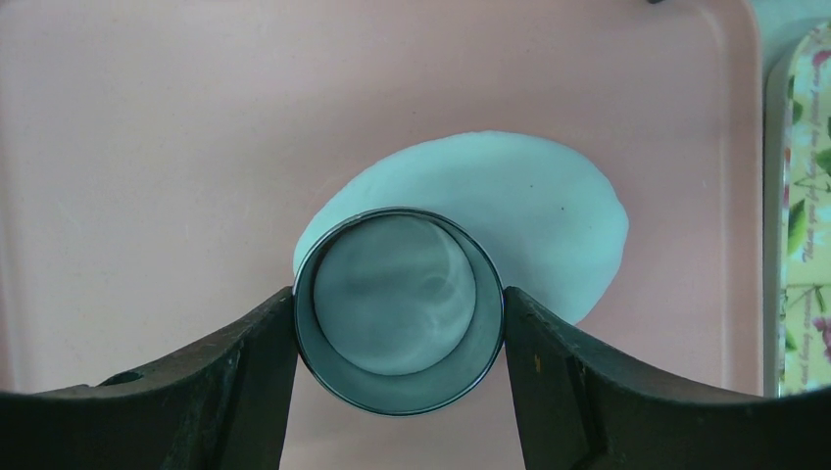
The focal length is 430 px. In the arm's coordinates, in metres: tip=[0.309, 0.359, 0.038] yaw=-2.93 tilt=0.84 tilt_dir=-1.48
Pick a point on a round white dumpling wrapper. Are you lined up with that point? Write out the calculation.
Round white dumpling wrapper: at (509, 183)
Spot straight below the gripper: (401, 291)
Offset right in the image ≈ 0.040 m
Offset up in the image ≈ 0.040 m
Image right, in the arm's axes = (cos(yaw), sin(yaw)) = (cos(-2.93), sin(-2.93)) = (-0.978, -0.210)
Image up, in the arm's axes = (-sin(yaw), cos(yaw)) = (0.210, -0.978)
Move = offset right * image right + offset up * image up = 0.040 * (-0.978, -0.210) + 0.040 * (0.210, -0.978) = (-0.031, -0.048) m
Goal = tip + move = (0.309, 0.359) + (-0.031, -0.048) = (0.278, 0.311) m
Distance to move = sqrt((-0.031)^2 + (-0.048)^2) = 0.057 m
Lined up (within 0.02 m)? 0.057 >= 0.02, so no
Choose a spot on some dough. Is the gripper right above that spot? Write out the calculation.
Dough: at (393, 281)
Spot straight below the gripper: (401, 291)
Offset right in the image ≈ -0.002 m
Offset up in the image ≈ 0.004 m
Image right, in the arm's axes = (cos(yaw), sin(yaw)) = (cos(-2.93), sin(-2.93)) = (-0.978, -0.210)
Image up, in the arm's axes = (-sin(yaw), cos(yaw)) = (0.210, -0.978)
Move = offset right * image right + offset up * image up = -0.002 * (-0.978, -0.210) + 0.004 * (0.210, -0.978) = (0.003, -0.003) m
Goal = tip + move = (0.309, 0.359) + (0.003, -0.003) = (0.312, 0.356) m
Distance to move = sqrt(0.003^2 + (-0.003)^2) = 0.004 m
Lined up (within 0.02 m)? 0.004 < 0.02, so yes
